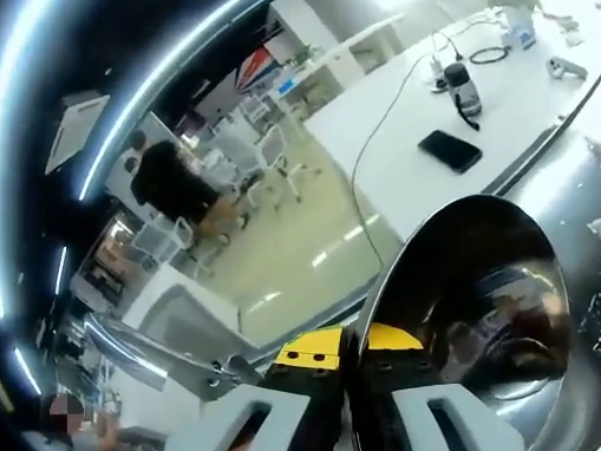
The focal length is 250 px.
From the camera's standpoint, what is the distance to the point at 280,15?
3965mm

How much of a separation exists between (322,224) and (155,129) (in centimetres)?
310.9

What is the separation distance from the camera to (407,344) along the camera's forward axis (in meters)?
0.082

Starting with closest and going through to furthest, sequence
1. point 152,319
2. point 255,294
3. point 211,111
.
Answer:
point 152,319, point 255,294, point 211,111

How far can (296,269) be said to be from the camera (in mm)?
2002

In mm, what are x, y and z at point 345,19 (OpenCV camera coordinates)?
(733, -4229, 3801)

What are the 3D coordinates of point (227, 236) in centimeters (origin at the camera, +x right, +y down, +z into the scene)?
(-99.7, 15.4, 330.0)

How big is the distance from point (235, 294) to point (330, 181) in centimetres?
148.5

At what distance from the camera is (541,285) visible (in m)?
0.129

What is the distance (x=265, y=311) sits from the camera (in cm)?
194.9

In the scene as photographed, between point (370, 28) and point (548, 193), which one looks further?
point (370, 28)

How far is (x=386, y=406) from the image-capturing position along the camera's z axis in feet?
0.179

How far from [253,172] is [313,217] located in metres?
0.736

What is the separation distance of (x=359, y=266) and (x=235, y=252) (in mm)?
1792

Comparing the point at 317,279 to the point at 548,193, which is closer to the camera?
the point at 548,193

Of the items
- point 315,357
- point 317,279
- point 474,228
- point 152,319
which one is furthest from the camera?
point 317,279

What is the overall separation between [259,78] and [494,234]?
5.699 meters

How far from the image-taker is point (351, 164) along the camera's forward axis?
70.2 cm

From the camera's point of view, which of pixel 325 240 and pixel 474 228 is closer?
pixel 474 228

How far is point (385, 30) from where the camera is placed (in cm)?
287.3

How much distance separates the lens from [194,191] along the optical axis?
8.599 ft

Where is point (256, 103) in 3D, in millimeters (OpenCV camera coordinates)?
(-1020, -2604, 4913)

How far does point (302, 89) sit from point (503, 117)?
4.175 meters
